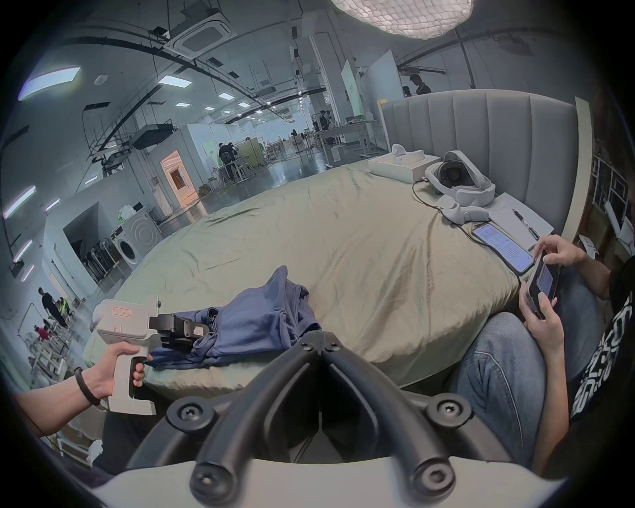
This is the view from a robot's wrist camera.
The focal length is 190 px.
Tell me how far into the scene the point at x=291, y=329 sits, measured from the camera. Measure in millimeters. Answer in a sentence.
The point at x=291, y=329 lies at roughly 255 mm from the camera.
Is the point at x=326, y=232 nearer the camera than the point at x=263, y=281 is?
No
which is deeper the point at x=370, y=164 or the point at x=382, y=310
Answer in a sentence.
Depth comparison of the point at x=370, y=164 and the point at x=382, y=310: the farther is the point at x=370, y=164.
